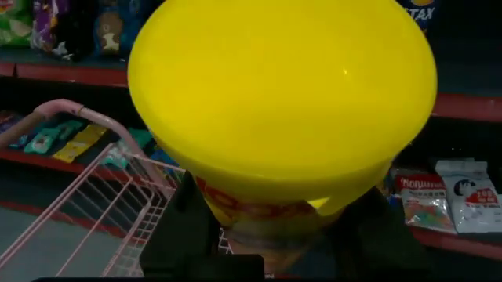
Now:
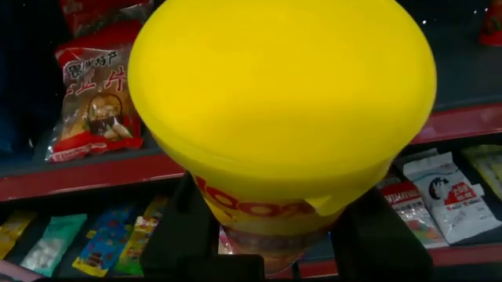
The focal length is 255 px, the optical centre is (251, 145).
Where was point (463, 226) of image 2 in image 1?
[476, 223]
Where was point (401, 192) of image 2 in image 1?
[427, 181]
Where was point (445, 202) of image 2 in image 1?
[466, 199]
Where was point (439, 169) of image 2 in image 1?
[470, 174]
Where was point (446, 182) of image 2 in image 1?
[473, 184]
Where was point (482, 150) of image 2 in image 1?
out of view
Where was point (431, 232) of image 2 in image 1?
[444, 218]
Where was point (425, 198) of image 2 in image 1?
[448, 192]
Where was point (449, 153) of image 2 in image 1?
[485, 163]
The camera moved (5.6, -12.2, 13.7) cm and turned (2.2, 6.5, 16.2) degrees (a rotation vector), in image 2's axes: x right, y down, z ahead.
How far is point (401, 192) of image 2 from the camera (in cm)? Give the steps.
In image 1: (427, 181)
Lens distortion: small
Without the rotation = (427, 181) rotated by (-2.2, -6.5, -16.2) degrees = (392, 145)
Shift in y = 145 - 192 = -47 px
Pixels from centre = 145 - 145 = 0 px
Depth = (focal length * move down - pixels from centre * move ahead) / shift = (255 * (-12.2) - 0 * 13.7) / (-47) = (-3111 - 0) / (-47) = -3111 / (-47) = 66.2 cm
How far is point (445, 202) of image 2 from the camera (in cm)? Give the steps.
In image 1: (466, 199)
Lens distortion: small
Without the rotation = (466, 199) rotated by (-2.2, -6.5, -16.2) degrees = (429, 151)
Shift in y = 151 - 202 = -51 px
Pixels from centre = 151 - 145 = 6 px
Depth = (focal length * move down - pixels from centre * move ahead) / shift = (255 * (-12.2) - 6 * 13.7) / (-51) = (-3111 - 82.2) / (-51) = -3193.2 / (-51) = 62.6 cm
